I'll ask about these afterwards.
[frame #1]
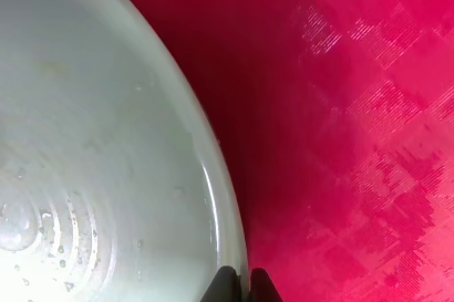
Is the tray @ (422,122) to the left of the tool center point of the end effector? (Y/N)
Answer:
N
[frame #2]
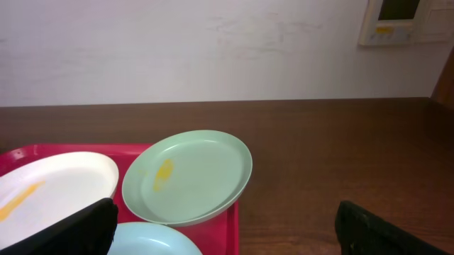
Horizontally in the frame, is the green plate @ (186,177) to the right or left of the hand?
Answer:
left
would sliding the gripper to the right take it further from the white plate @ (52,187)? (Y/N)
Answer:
Y
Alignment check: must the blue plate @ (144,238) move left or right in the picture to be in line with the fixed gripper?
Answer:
right
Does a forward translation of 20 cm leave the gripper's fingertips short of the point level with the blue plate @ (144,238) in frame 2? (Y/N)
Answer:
N
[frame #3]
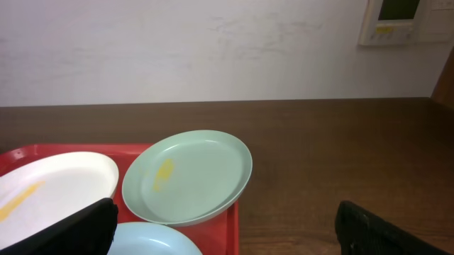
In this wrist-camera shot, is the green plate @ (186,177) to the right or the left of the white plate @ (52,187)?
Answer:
right
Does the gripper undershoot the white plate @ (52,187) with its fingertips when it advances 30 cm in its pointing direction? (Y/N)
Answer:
N
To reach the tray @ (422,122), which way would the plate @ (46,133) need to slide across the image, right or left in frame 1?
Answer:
right
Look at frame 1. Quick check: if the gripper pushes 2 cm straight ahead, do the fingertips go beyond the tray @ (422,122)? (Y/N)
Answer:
Y
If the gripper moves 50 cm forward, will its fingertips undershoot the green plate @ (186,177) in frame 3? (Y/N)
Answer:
N
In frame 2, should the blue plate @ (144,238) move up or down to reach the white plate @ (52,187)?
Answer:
up
